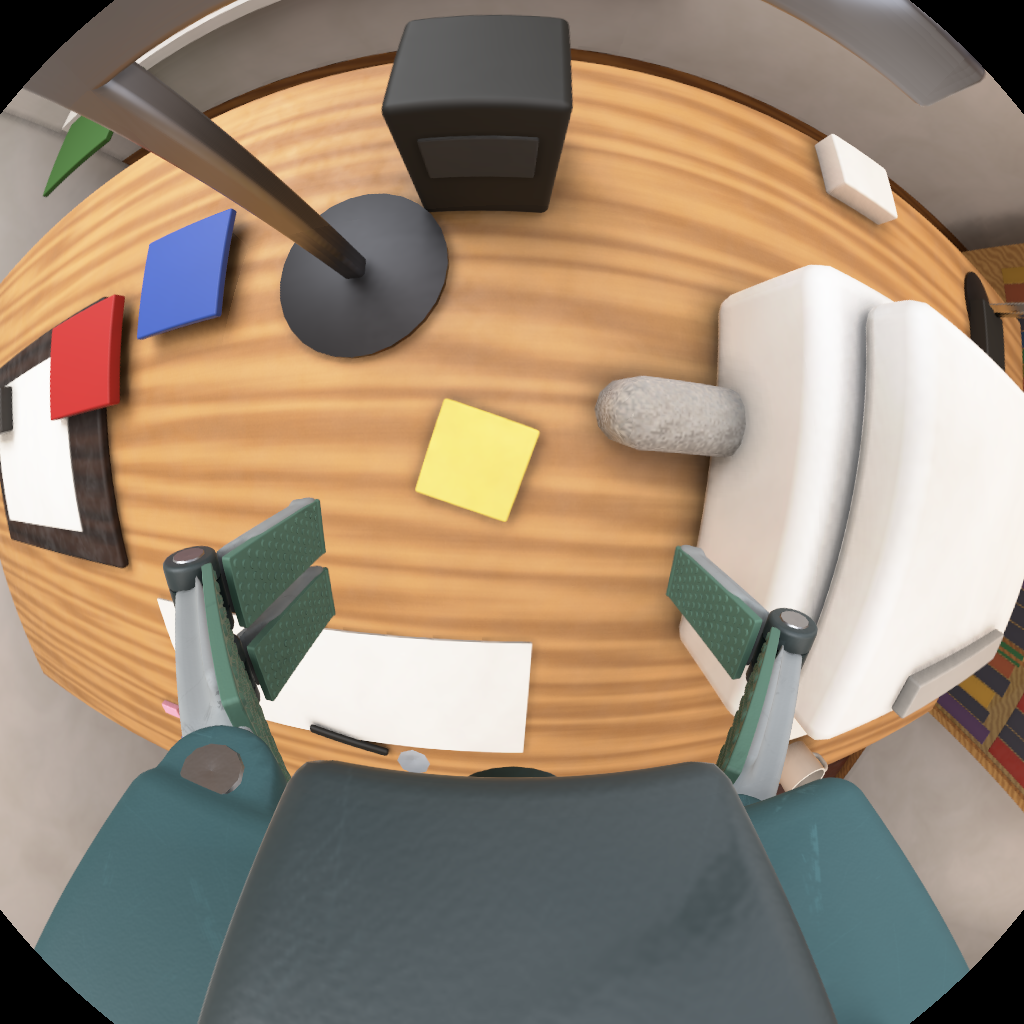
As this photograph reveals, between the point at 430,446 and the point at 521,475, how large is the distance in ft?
0.311

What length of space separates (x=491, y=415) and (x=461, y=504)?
94mm

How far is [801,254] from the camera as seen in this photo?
1.068ft

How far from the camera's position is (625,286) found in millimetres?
348

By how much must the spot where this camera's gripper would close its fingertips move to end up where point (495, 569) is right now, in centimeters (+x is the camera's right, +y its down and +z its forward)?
(-1.3, 3.8, 25.6)

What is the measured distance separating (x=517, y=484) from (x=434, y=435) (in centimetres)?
9.6

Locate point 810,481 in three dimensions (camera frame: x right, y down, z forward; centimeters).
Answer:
(22.3, -2.3, 23.2)

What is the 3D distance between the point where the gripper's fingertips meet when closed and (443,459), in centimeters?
22.9

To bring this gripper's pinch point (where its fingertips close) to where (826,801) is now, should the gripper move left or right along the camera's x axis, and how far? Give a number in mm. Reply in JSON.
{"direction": "right", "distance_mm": 47}

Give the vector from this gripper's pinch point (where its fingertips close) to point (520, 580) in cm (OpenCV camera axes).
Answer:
(1.5, 5.1, 26.0)

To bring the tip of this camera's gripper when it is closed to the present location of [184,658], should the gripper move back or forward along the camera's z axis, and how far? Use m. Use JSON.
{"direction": "back", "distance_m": 0.113}

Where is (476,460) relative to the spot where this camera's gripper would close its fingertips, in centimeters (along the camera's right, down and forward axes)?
(-2.9, -7.6, 20.8)

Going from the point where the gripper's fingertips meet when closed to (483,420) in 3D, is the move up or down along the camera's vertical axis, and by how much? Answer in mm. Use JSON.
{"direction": "up", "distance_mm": 114}

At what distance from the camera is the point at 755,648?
0.119m

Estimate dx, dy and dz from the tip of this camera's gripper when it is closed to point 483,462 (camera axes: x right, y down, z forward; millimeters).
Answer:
(-22, -74, 208)

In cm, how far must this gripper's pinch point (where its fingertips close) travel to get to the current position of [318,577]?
8.4

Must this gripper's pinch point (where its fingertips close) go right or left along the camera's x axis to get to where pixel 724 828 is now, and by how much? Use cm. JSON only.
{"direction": "right", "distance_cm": 1.8}

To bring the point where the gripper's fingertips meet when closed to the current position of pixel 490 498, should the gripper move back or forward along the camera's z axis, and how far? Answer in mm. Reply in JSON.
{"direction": "forward", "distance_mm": 218}

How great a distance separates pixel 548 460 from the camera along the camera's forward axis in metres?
0.398

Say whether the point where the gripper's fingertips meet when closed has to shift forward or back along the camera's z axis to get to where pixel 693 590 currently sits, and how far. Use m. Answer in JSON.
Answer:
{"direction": "back", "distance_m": 0.020}
